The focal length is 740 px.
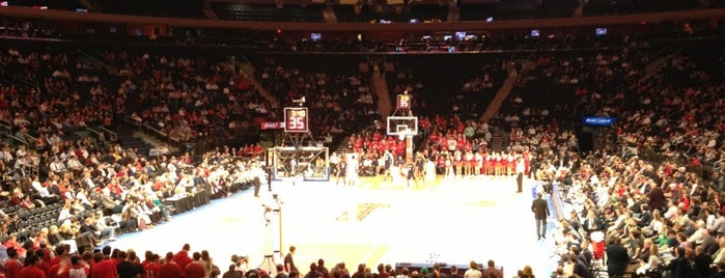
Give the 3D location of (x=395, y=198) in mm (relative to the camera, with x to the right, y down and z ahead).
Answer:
(1234, 2218, 27656)

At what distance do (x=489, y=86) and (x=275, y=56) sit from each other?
531 inches

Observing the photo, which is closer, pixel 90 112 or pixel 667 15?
pixel 90 112

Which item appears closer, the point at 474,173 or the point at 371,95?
the point at 474,173

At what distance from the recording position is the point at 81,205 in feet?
69.2

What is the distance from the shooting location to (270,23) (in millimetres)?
45469

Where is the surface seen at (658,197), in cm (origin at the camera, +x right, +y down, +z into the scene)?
(760, 151, 1911)

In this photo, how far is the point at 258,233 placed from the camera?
21.3 meters

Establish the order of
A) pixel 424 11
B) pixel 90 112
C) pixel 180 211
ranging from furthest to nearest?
1. pixel 424 11
2. pixel 90 112
3. pixel 180 211

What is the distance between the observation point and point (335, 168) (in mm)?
33844

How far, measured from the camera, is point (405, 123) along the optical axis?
3684 cm

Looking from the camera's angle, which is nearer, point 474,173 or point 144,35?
point 474,173

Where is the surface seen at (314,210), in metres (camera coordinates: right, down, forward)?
(-1.62, 2.41, 25.20)

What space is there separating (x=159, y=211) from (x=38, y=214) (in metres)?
3.84

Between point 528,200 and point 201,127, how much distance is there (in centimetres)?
1748

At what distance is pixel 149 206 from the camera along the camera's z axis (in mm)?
22984

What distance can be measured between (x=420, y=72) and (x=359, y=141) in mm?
10151

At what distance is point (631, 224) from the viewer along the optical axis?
16.3 meters

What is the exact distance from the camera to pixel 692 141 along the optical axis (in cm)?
2858

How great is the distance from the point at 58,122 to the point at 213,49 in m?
15.7

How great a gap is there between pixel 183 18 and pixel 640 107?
83.2ft

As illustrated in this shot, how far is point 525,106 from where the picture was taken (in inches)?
1631

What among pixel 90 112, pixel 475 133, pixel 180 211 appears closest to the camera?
pixel 180 211
